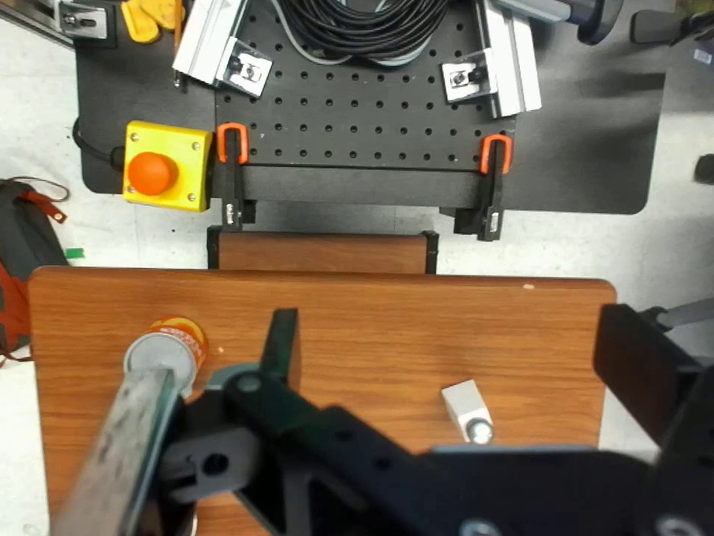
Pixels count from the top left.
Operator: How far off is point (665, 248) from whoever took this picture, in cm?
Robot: 128.7 cm.
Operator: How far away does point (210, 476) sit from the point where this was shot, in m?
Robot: 0.113 m.
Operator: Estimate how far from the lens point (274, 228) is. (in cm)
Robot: 126.8 cm.
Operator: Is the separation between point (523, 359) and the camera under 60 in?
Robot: Yes.
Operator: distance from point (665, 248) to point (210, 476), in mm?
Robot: 1397 mm.
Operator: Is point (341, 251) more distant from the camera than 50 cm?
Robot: Yes.
